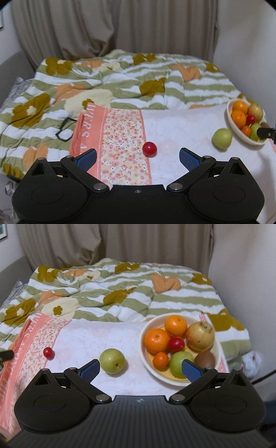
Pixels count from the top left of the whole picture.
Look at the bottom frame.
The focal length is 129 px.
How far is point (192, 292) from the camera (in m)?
0.78
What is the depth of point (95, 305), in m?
0.71
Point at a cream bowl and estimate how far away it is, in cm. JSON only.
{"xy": [143, 351], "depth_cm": 27.6}
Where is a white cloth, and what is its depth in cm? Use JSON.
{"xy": [96, 337], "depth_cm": 33.7}
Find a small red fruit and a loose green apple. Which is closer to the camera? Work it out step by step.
Small red fruit: at (47, 353), depth ≈ 27.8 cm
Loose green apple: at (112, 361), depth ≈ 24.5 cm
Comparison: 24.5 < 27.8
Answer: loose green apple
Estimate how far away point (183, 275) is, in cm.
91.7
